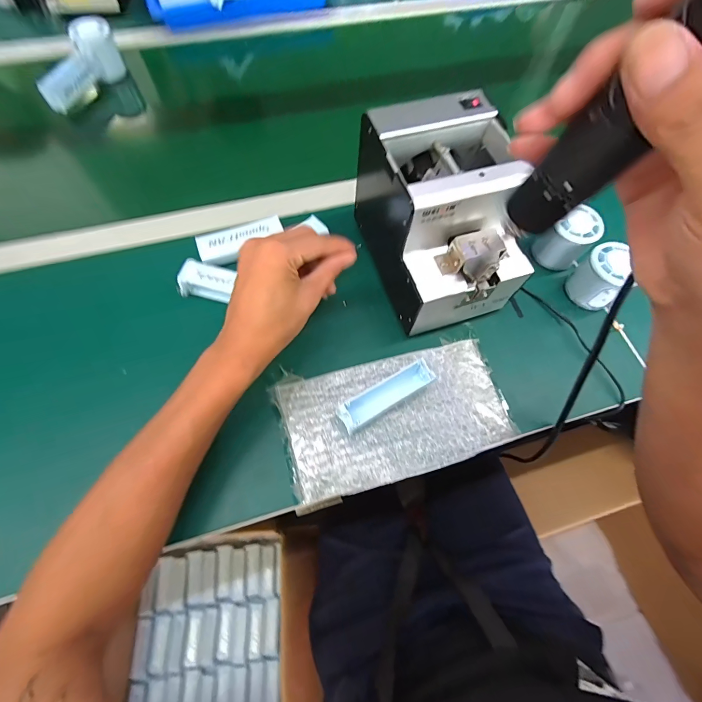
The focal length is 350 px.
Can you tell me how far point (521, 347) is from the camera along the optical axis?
0.410 m

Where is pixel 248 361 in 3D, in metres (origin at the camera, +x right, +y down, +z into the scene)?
(-0.082, 0.008, 0.281)

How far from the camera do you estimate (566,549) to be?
93.0cm

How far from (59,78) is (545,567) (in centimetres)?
98.7

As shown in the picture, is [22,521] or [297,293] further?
[22,521]

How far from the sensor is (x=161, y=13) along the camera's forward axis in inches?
23.75

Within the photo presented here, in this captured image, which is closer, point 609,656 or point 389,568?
point 389,568

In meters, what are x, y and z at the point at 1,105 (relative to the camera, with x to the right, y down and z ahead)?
(-1.153, -0.809, 1.156)

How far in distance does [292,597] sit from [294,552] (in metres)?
0.063

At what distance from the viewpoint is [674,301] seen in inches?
7.02

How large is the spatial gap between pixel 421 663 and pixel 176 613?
0.645m

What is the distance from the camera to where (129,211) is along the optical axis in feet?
5.616

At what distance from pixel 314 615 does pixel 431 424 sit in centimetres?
33.8

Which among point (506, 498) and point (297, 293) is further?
point (506, 498)

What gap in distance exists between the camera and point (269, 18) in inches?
25.61

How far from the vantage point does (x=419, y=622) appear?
403mm

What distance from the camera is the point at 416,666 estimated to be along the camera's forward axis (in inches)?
14.39

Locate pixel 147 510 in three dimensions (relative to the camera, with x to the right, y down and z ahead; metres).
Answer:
(-0.151, 0.118, 0.260)

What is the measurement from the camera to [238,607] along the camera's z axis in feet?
2.557

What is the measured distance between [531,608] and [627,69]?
1.656 feet

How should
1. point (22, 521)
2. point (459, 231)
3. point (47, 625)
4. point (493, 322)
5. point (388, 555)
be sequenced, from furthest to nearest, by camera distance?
point (22, 521)
point (388, 555)
point (493, 322)
point (459, 231)
point (47, 625)

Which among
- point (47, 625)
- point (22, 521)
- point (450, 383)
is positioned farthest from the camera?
point (22, 521)

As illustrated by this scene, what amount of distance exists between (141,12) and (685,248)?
2.998 ft
